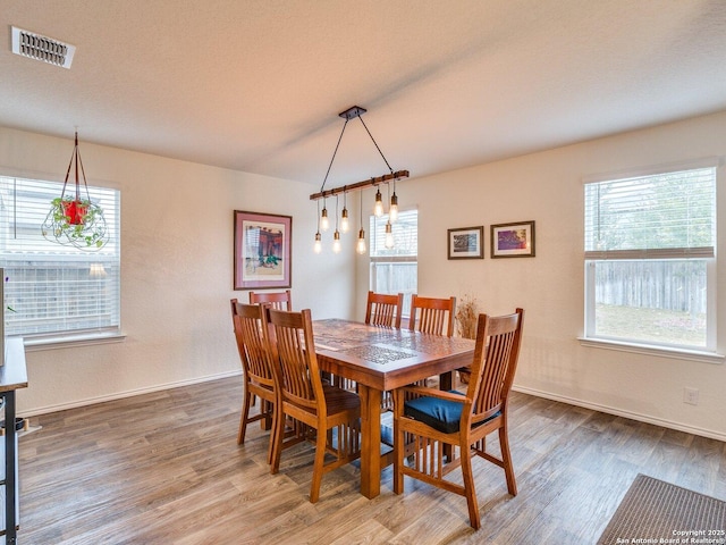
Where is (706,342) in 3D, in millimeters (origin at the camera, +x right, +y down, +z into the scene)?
(2638, 536, 2846)

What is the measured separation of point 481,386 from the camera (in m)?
1.89

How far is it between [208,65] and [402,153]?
6.82 ft

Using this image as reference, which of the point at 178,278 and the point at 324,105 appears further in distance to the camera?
the point at 178,278

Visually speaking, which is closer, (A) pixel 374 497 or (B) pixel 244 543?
(B) pixel 244 543

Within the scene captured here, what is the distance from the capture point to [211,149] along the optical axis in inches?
142

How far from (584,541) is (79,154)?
4.65 meters

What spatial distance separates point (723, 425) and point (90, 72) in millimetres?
4912

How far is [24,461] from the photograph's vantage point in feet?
7.98

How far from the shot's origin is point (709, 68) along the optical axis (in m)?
2.15

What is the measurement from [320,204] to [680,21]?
397cm

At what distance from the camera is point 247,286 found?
4.50 meters

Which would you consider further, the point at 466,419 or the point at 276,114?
the point at 276,114

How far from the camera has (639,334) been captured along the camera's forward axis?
3.16 meters

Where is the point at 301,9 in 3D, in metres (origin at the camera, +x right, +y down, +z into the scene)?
(-0.28, -1.18, 1.66)

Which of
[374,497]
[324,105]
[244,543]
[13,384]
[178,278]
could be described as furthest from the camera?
[178,278]

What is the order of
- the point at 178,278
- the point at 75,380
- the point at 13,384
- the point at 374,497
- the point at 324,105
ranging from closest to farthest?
1. the point at 13,384
2. the point at 374,497
3. the point at 324,105
4. the point at 75,380
5. the point at 178,278

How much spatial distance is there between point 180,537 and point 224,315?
9.17ft

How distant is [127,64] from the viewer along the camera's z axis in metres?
2.10

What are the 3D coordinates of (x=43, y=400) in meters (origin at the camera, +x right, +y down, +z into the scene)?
(-2.80, 1.12, 3.24)

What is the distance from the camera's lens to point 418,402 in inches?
85.5

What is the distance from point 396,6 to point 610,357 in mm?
3237

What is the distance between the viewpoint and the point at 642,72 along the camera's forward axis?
7.16ft
